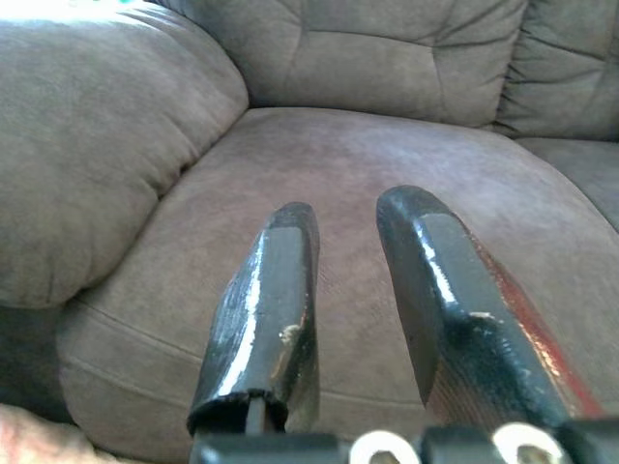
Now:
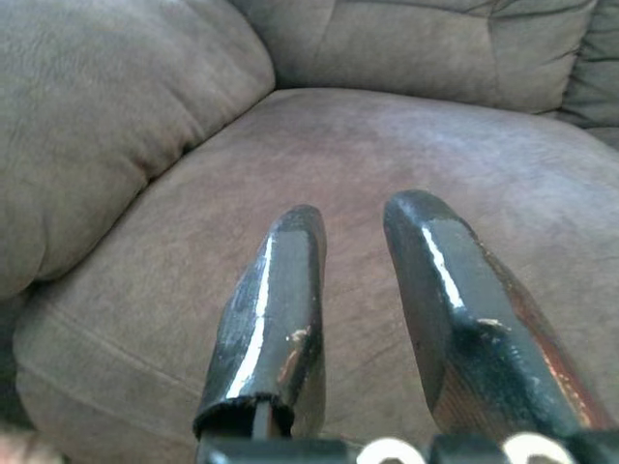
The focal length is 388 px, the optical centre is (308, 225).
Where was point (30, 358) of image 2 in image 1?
[75, 355]
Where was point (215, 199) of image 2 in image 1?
[221, 212]
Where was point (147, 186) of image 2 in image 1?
[158, 202]
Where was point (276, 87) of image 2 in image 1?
[249, 106]
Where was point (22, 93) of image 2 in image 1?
[65, 130]
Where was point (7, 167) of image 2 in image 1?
[63, 194]
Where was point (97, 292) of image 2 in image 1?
[133, 295]
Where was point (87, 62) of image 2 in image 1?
[106, 99]
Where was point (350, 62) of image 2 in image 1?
[317, 84]
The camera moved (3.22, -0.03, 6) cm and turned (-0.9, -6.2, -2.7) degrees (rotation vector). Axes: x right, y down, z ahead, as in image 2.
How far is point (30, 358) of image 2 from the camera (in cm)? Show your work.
In image 1: (75, 355)
Lens distortion: small
Without the rotation = (75, 355) rotated by (0.9, 6.2, 2.7) degrees = (125, 332)
Parallax in x = 125 - 30 = 95 px
Pixels from centre = 125 - 308 = -183 px
Depth = (focal length × move right - pixels from centre × move ahead) / parallax = (388 × 3.22 - (-183) × 6) / 95 = (1249.36 - (-1098)) / 95 = 2347.36 / 95 = 24.7 cm
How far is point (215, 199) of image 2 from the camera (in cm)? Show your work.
In image 1: (221, 212)
Lens distortion: small
Without the rotation = (221, 212) rotated by (0.9, 6.2, 2.7) degrees = (265, 203)
Parallax in x = 265 - 215 = 50 px
Pixels from centre = 265 - 308 = -43 px
Depth = (focal length × move right - pixels from centre × move ahead) / parallax = (388 × 3.22 - (-43) × 6) / 50 = (1249.36 - (-258)) / 50 = 1507.36 / 50 = 30.1 cm
